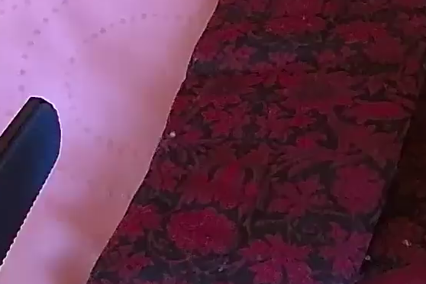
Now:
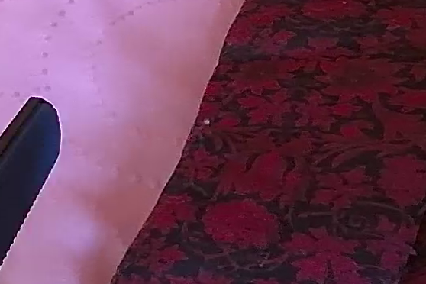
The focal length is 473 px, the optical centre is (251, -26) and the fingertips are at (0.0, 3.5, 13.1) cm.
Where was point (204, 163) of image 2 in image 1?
[170, 174]
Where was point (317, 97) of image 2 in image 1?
[276, 110]
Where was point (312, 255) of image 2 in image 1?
[268, 260]
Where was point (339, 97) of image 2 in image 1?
[296, 110]
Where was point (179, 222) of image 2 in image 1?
[146, 230]
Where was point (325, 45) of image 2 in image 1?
[285, 60]
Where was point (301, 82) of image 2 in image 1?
[261, 96]
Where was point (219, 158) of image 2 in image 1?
[183, 169]
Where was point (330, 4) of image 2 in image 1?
[290, 20]
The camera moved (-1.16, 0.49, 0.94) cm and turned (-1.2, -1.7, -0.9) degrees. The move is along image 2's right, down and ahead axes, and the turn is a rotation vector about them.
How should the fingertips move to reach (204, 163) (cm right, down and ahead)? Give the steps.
Same point in image 1: (170, 174)
Lens distortion: too large to triangulate
Depth by eye ≈ 18.0 cm
Right of the camera ≈ -1.9 cm
Down from the camera ≈ 7.6 cm
From the fingertips = (right, down, depth) − fingertips = (-1.9, 7.6, 18.0) − (0.0, 3.5, 13.1) = (-1.9, 4.1, 4.9) cm
Between the fingers? no
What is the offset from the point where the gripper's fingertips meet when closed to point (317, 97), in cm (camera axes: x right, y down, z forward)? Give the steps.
Same point in image 1: (276, 110)
Lens distortion: small
Corrected for the turn = (276, 110) rotated by (1.2, 1.7, 0.9) degrees = (288, 100)
Parallax in x = 288 − 317 = -29 px
Pixels from centre = 288 − 251 = 37 px
Depth = (focal length × move right − pixels from centre × move ahead) / parallax = (473 × (-1.16) − 37 × 0.94) / (-29) = (-548.68 − 34.78) / (-29) = -583.46 / (-29) = 20.1 cm
Right of the camera ≈ 2.9 cm
Down from the camera ≈ 5.4 cm
From the fingertips = (right, down, depth) − fingertips = (2.9, 5.4, 20.1) − (0.0, 3.5, 13.1) = (2.9, 1.9, 7.0) cm
Between the fingers? no
